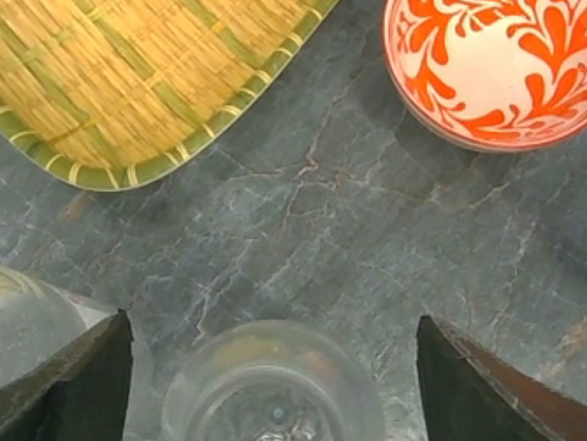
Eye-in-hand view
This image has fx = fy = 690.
### Identify the one closer to the camera: the surface at (21, 245) or the surface at (53, 382).
The surface at (53, 382).

### Who's closer to the camera, the surface at (515, 413) or the surface at (406, 86)?
The surface at (515, 413).

### Need depth of the surface at (4, 60) from the camera. [millimetres]
362 millimeters.

### Camera distance of the surface at (503, 371), in millimetres?
111 millimeters.

